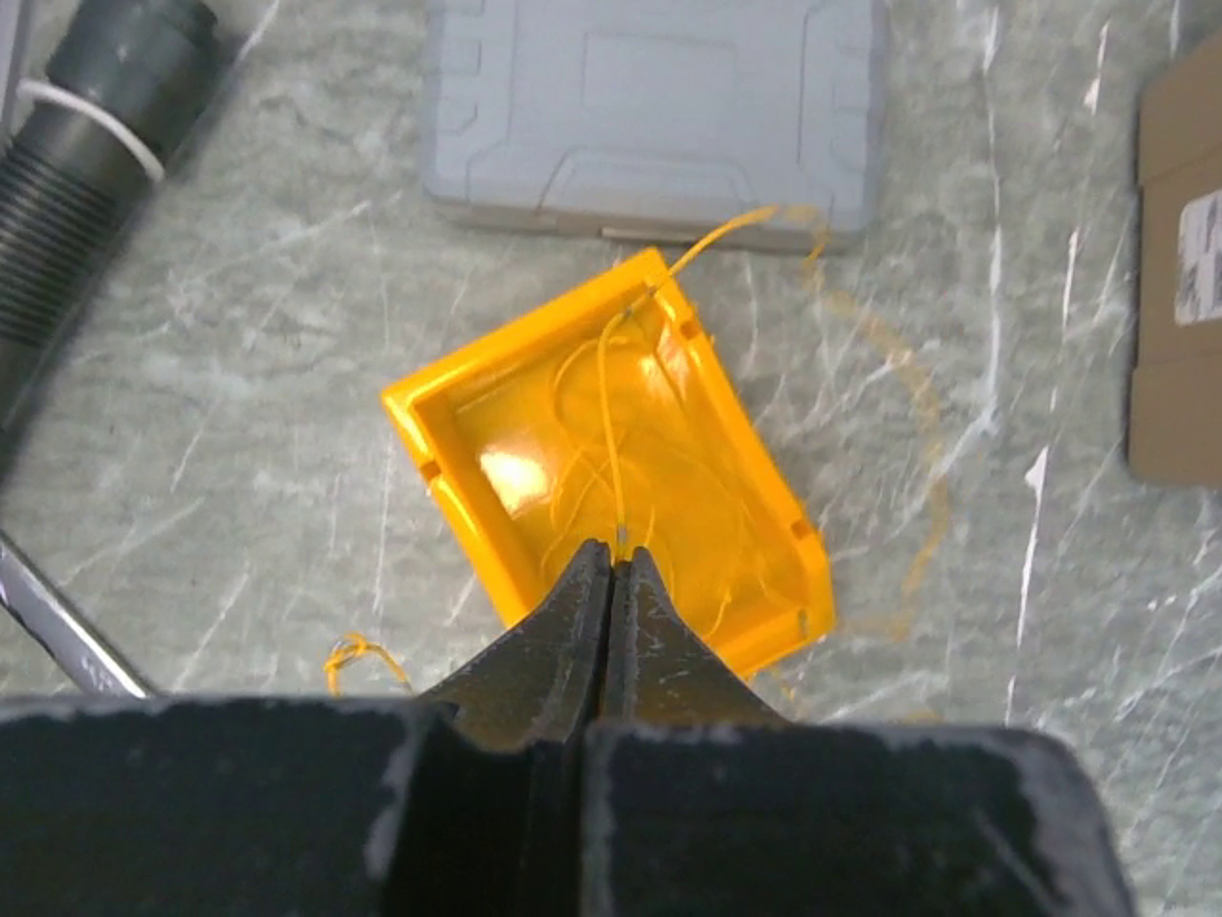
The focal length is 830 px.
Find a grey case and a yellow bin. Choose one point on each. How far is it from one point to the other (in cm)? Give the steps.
Grey case: at (631, 119), depth ~ 34.5 cm
Yellow bin: at (497, 415), depth ~ 38.3 cm
Gap in the image plane ~ 13.7 cm
Depth gap = 38.3 - 34.5 = 3.8 cm
Straight-line distance = sqrt(gap in the image plane**2 + depth gap**2) = sqrt(13.7**2 + 3.8**2) = 14.2 cm
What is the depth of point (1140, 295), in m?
0.40
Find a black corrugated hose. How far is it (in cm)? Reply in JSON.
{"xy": [142, 58], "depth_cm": 33.2}
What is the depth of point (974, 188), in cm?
40.9
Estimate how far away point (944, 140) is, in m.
0.41
